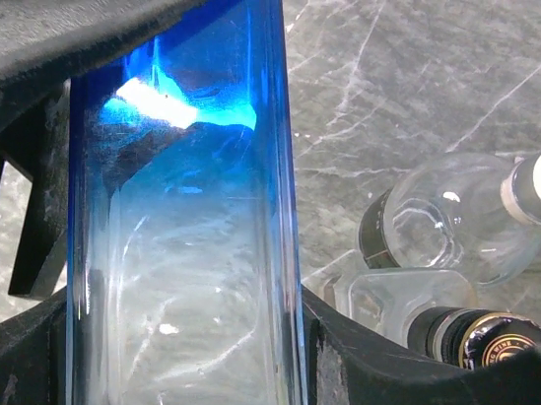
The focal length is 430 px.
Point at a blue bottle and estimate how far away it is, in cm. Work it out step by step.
Position in the image: (184, 383)
Edge pixels: (69, 243), (296, 234)
Size in pixels = √((296 - 69)² + (243 - 234)²) = 227 px
Real size ≈ 5.9 cm
Depth = focal length × real size / size in pixels = 430 × 5.9 / 227 = 11.2 cm
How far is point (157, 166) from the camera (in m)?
0.113
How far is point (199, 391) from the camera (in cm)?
10.5
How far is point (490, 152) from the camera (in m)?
0.405
